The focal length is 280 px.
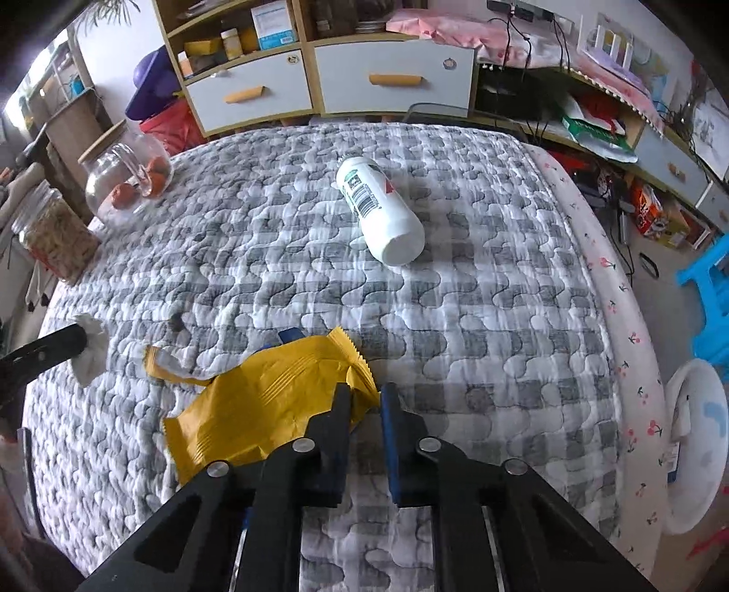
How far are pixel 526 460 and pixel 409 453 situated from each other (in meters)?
0.097

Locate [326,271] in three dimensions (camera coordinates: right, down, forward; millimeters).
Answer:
(-27, -34, 191)

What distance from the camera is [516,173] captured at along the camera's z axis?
0.232m

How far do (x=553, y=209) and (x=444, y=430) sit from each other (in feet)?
0.731

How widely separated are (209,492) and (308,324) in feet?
0.415

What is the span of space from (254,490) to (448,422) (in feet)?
0.352

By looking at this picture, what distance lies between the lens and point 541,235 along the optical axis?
19.1 centimetres

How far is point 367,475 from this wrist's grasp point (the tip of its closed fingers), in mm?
44

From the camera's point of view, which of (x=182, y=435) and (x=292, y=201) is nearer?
(x=182, y=435)

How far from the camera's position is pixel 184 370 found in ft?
0.525

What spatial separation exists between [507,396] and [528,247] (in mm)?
119

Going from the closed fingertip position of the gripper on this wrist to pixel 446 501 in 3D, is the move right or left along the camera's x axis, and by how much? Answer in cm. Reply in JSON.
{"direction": "right", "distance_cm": 1.8}

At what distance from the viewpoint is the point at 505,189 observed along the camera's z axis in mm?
220

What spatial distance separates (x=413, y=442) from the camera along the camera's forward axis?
0.267ft

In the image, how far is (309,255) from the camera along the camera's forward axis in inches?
7.80

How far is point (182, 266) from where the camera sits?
202mm

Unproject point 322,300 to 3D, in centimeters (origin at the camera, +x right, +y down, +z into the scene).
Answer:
(-2.8, -1.3, 18.0)

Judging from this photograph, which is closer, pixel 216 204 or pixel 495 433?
pixel 495 433

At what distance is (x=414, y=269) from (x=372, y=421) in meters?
0.102

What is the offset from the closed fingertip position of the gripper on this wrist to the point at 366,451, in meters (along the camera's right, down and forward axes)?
(-0.001, 0.032, 0.007)

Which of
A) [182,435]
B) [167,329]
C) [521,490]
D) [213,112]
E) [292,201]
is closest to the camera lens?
[521,490]

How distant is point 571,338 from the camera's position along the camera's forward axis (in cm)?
15.2

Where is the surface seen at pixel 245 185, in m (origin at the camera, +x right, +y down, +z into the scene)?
(-0.124, -0.139, 0.247)

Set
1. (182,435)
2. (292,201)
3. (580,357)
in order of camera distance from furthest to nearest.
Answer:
1. (292,201)
2. (580,357)
3. (182,435)

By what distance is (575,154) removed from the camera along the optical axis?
0.569 meters

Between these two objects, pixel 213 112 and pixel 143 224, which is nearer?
pixel 143 224

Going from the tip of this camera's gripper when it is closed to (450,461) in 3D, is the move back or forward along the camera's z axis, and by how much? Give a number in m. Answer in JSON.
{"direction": "back", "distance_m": 0.061}
